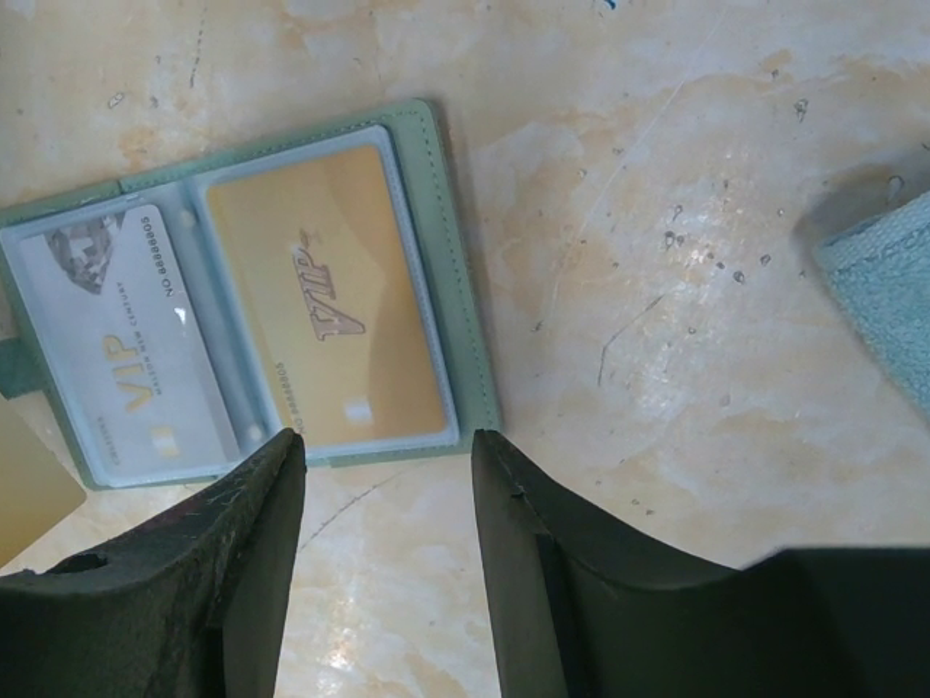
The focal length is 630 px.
longest extent of the orange-yellow credit card at (305, 221) (m): 0.090
shallower of the light blue towel at (922, 268) and the orange-yellow credit card at (305, 221): light blue towel
real distance the orange-yellow credit card at (305, 221) to the card holder at (301, 327) (m): 0.032
